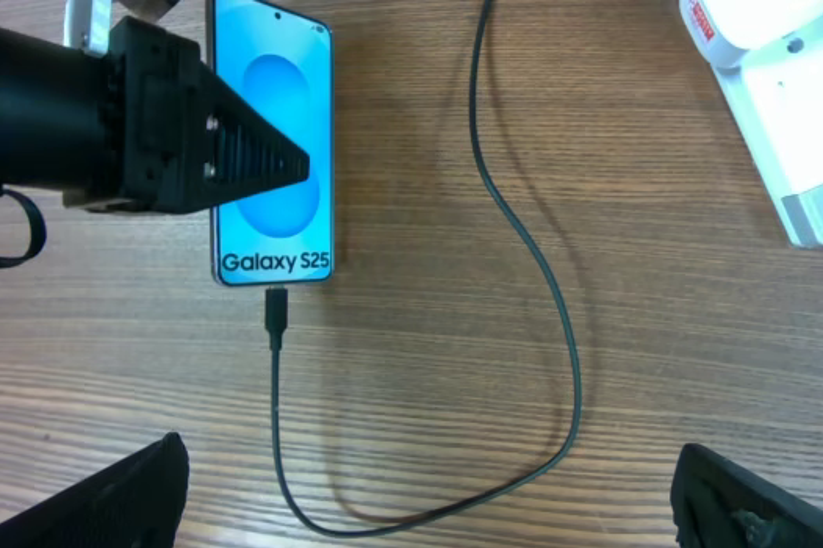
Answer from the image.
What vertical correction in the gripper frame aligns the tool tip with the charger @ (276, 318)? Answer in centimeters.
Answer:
down: 7.1 centimeters
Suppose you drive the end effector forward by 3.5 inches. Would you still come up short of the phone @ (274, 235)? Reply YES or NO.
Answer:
YES
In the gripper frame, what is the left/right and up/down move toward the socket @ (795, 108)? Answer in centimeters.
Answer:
right: 17.7 centimeters, up: 4.6 centimeters
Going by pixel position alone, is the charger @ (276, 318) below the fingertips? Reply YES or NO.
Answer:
NO
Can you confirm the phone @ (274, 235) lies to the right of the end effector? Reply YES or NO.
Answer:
NO
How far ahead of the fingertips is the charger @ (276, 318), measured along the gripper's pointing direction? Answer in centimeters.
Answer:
18.5 centimeters
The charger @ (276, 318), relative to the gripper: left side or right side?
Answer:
left
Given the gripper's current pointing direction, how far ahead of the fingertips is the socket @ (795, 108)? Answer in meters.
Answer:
0.188 meters
